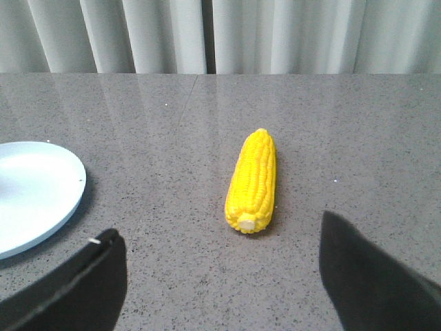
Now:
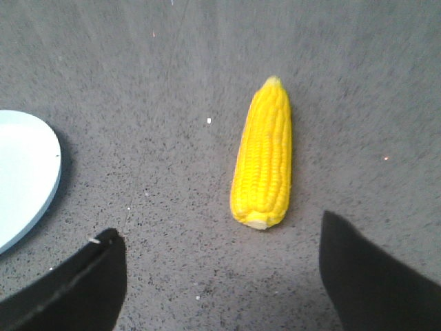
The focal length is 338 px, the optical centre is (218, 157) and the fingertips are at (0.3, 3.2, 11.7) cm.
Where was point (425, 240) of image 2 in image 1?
[390, 245]
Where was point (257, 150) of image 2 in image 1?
[247, 169]
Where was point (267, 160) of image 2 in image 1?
[255, 175]
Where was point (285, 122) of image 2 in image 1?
[270, 154]
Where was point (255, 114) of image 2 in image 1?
[246, 149]
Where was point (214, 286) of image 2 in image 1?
[209, 278]
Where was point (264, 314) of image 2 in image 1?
[252, 299]
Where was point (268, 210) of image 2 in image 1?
[255, 210]
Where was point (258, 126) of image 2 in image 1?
[248, 155]
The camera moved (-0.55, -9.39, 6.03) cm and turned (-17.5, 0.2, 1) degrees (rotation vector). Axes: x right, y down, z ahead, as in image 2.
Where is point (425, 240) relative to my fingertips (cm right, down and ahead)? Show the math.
Same point in image 1: (390, 245)
Lens distortion: small
Without the rotation = (390, 245) rotated by (17.5, -0.2, -1) degrees = (384, 137)
Parallax in y = 137 - 240 = -103 px
Pixels from centre = 137 - 157 = -20 px
Depth = (focal length * move down - pixels from centre * move ahead) / parallax = (338 * (-9.39) - (-20) * 6.03) / (-103) = (-3173.82 - (-120.6)) / (-103) = -3053.22 / (-103) = 29.6 cm
Right of the camera: about 17.9 cm
Down from the camera: about 7.2 cm
From the fingertips = (right, down, depth) - fingertips = (17.9, 7.2, 29.6) - (0.3, 3.2, 11.7) = (17.6, 4.0, 17.9) cm
Between the fingers? no
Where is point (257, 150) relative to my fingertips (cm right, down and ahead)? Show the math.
Same point in image 1: (247, 169)
Lens distortion: small
Without the rotation = (247, 169) rotated by (17.5, -0.2, -1) degrees = (246, 63)
Parallax in y = 63 - 150 = -87 px
Pixels from centre = 63 - 157 = -94 px
Depth = (focal length * move down - pixels from centre * move ahead) / parallax = (338 * (-9.39) - (-94) * 6.03) / (-87) = (-3173.82 - (-566.82)) / (-87) = -2607 / (-87) = 30.0 cm
Right of the camera = (x - centre x) * depth / focal length = (257 - 218) * 30.0 / 338 = 3.5 cm
Down from the camera = (y - centre y) * depth / focal length = (150 - 157) * 30.0 / 338 = -0.6 cm
From the fingertips = (right, down, depth) - fingertips = (3.5, -0.6, 30.0) - (0.3, 3.2, 11.7) = (3.2, -3.8, 18.3) cm
Between the fingers? no
